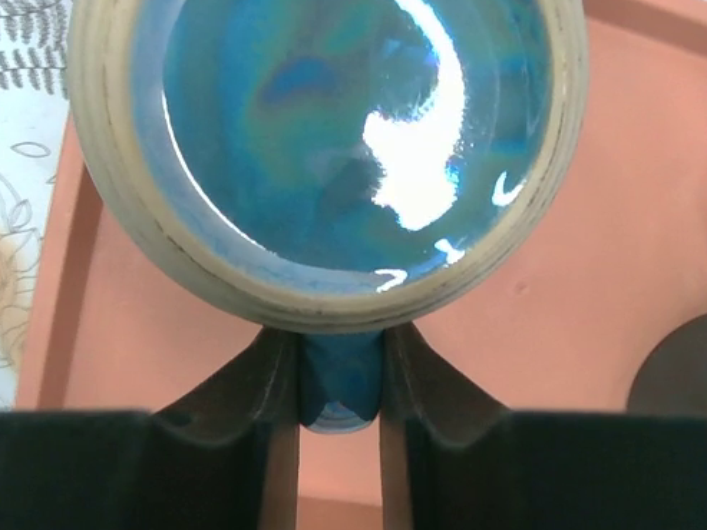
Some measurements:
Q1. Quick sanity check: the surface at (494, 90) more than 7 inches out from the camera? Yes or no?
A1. No.

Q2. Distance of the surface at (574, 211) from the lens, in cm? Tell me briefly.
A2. The surface at (574, 211) has a depth from the camera of 22.1 centimeters.

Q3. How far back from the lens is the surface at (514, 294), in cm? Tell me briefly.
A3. The z-distance from the camera to the surface at (514, 294) is 22.7 centimeters.

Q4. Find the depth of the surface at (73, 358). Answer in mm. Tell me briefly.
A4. The range from the camera to the surface at (73, 358) is 203 millimeters.

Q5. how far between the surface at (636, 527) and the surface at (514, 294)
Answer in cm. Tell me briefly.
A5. The Euclidean distance from the surface at (636, 527) to the surface at (514, 294) measures 20.2 centimeters.

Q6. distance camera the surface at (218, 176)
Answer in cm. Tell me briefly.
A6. Measured from the camera, the surface at (218, 176) is 8.4 centimeters away.

